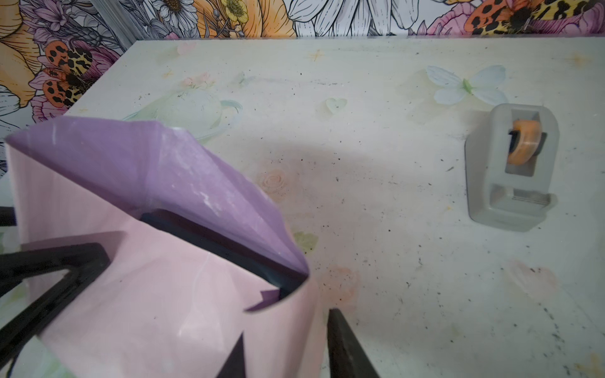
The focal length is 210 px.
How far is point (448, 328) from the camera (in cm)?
18.9
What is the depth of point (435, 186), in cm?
25.0
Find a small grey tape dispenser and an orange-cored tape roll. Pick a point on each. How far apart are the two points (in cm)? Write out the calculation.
Small grey tape dispenser: pixel (511, 146), depth ≈ 20.9 cm
Orange-cored tape roll: pixel (528, 128), depth ≈ 19.7 cm
Gap across the image ≈ 1.4 cm
Depth gap = 20.9 − 19.7 = 1.2 cm
Straight-line distance = √(gap across the image² + depth gap²) = √(1.4² + 1.2²) = 1.8 cm
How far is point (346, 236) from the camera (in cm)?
24.1
